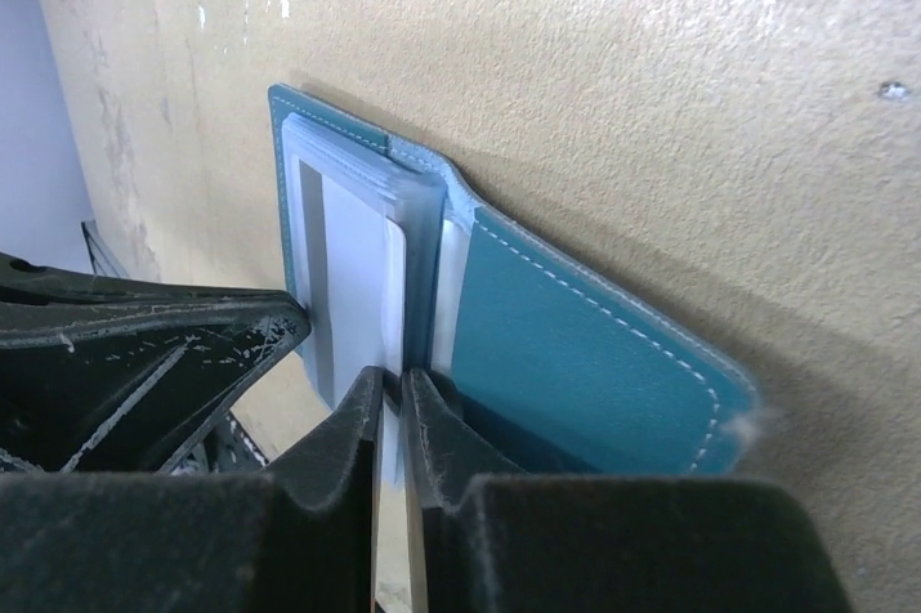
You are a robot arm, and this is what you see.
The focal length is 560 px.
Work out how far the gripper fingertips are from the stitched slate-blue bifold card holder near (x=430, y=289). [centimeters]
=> approximately 3.0 cm
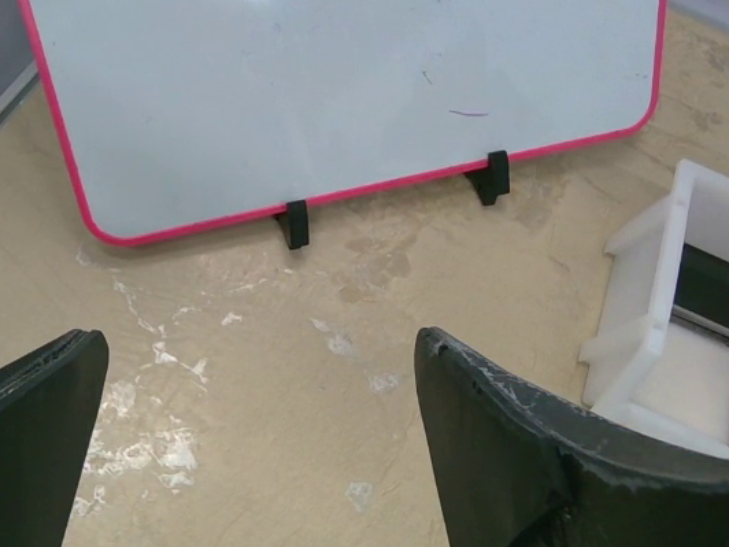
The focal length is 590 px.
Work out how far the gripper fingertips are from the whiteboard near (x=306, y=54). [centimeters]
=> approximately 25.8 cm
